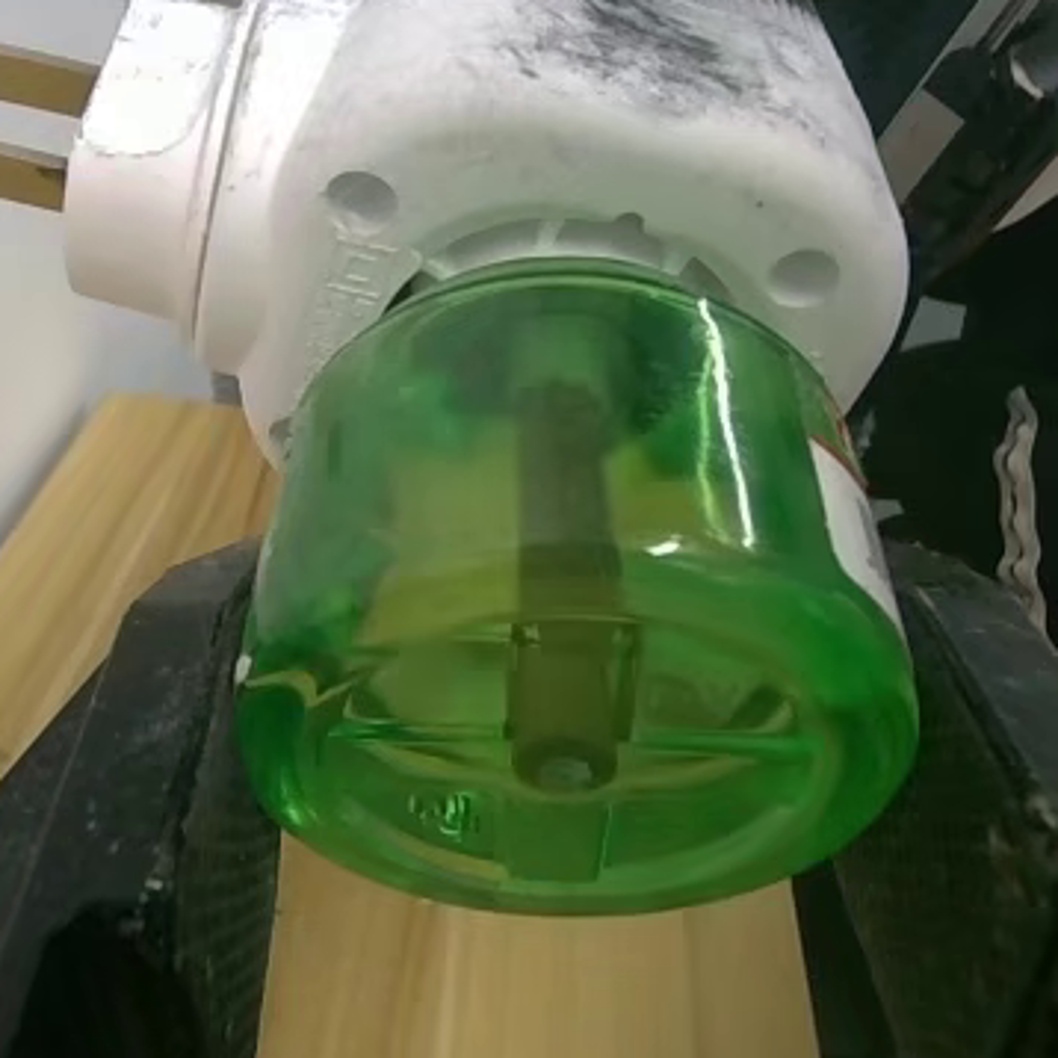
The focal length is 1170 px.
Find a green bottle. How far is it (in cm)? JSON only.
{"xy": [574, 666], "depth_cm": 6.5}
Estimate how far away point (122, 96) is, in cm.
9.7
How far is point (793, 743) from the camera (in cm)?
6.9
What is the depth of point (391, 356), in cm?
7.6
